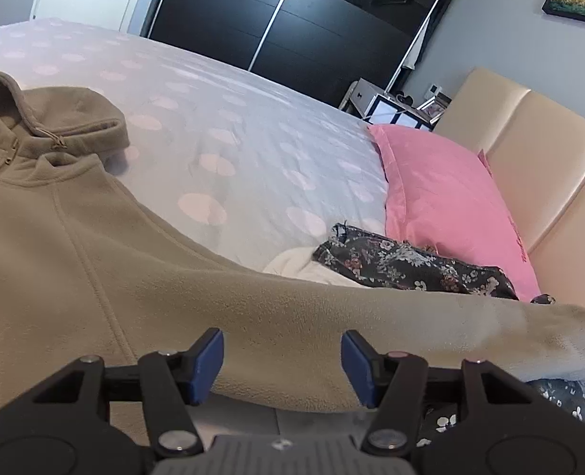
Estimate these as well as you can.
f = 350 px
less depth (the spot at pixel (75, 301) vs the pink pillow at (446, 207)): spot at pixel (75, 301)
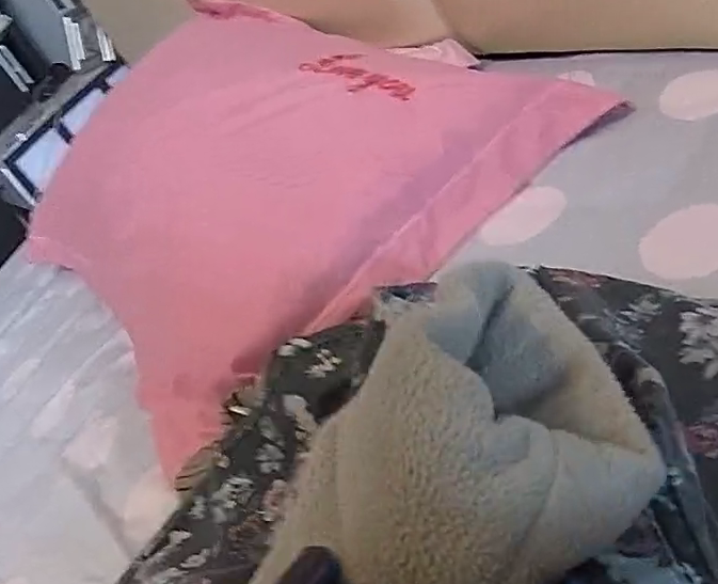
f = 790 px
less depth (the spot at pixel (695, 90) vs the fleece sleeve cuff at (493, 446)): fleece sleeve cuff at (493, 446)
